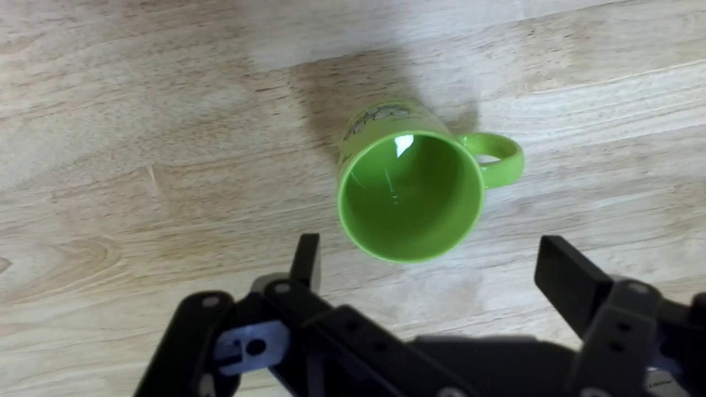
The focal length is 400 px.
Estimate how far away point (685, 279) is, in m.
0.385
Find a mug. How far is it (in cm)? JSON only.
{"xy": [415, 181], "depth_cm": 32.3}
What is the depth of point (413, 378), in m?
0.074
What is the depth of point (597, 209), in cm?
34.8
